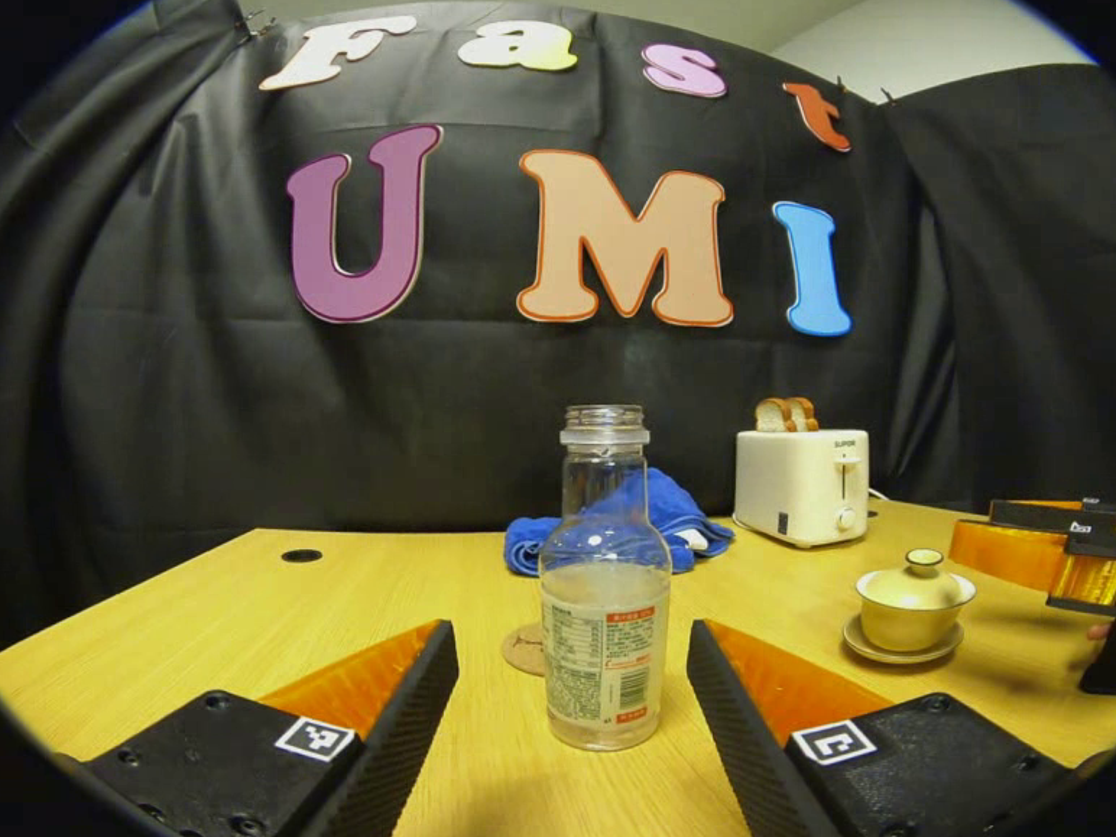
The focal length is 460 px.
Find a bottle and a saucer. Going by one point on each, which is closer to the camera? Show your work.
Bottle: at (607, 563), depth ≈ 16.9 cm
Saucer: at (863, 646), depth ≈ 21.6 cm
Compare the depths: 16.9 < 21.6
Closer to the camera: bottle
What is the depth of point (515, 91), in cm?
54.5
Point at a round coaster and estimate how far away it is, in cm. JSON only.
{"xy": [524, 654], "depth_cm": 27.9}
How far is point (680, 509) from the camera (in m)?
0.50
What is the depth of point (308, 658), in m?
0.24
